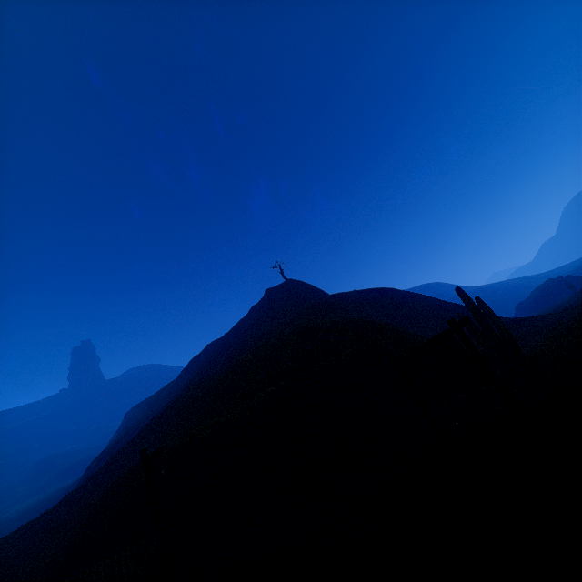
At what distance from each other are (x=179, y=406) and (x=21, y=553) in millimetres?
11870

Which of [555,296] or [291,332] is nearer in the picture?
[291,332]

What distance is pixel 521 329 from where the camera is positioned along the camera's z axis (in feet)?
77.4

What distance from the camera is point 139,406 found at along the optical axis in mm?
64500

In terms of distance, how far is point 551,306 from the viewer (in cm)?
5403

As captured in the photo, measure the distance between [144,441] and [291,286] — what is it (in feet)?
80.9

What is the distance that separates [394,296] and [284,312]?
524 inches

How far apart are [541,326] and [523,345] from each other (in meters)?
7.08

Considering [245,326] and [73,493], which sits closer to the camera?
[73,493]

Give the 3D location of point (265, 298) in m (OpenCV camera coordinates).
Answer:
(-3.73, 1.15, 43.41)

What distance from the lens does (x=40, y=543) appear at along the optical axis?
17.9m

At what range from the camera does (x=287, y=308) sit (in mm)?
36969

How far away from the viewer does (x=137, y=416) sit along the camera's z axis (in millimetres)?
59031

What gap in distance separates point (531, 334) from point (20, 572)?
34643 mm

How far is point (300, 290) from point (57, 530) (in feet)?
102

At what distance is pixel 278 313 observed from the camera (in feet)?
120

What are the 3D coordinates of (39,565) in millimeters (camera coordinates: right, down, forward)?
(-11645, 12697, 13477)

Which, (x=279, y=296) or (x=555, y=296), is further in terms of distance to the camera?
(x=555, y=296)

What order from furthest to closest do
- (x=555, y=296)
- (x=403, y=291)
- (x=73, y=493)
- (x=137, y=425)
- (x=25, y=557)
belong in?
(x=555, y=296) → (x=137, y=425) → (x=403, y=291) → (x=73, y=493) → (x=25, y=557)

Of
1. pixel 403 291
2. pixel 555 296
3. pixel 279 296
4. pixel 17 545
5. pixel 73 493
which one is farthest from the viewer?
pixel 555 296

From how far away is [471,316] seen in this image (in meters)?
28.9

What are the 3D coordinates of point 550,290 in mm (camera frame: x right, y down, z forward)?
(59554, -104, 66750)

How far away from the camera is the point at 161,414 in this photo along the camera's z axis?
24578 millimetres
